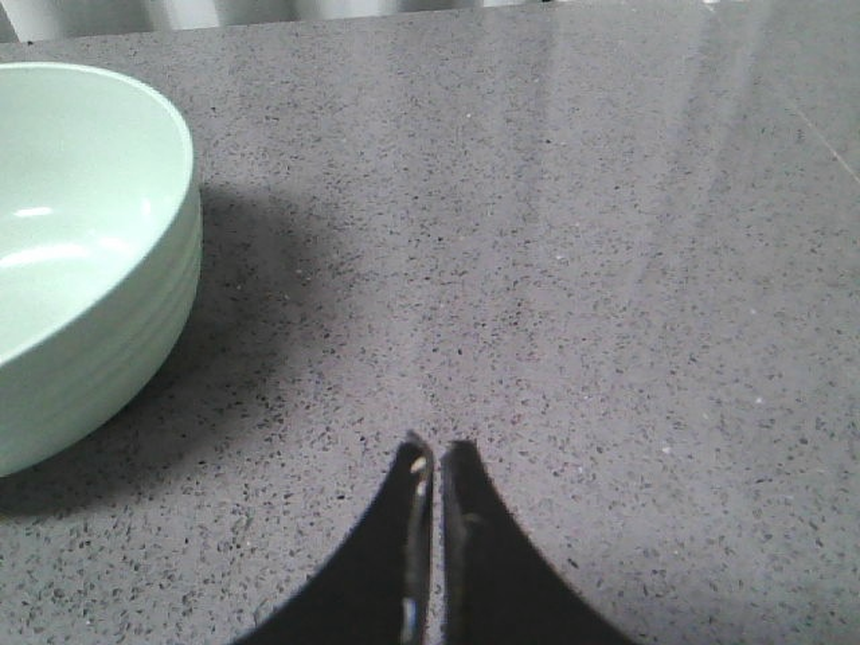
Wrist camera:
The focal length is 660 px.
Q1. right shift needed to reach the bowl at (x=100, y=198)?
A1. No.

Q2. What's the approach distance from the fingertips to the bowl? Reply in plain English.
A2. The bowl: 23.2cm.

Q3. Along the gripper frame's vertical axis, how far is the bowl from where the gripper points? Reply in plain English.
A3. I'd say 0.6cm up.

